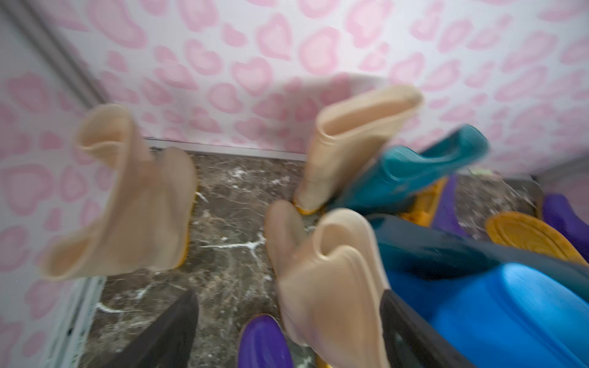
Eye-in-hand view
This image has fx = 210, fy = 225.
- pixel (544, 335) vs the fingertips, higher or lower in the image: Lower.
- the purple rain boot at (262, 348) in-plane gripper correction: 1.5 in left, 10.7 in down.
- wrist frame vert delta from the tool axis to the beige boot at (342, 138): 1.0 in up.
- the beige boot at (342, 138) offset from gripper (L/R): 2.4 in right.
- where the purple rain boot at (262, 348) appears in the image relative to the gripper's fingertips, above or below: Below.
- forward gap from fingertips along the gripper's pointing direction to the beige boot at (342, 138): 6.6 in.
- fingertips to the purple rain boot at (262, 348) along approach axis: 4.5 in.
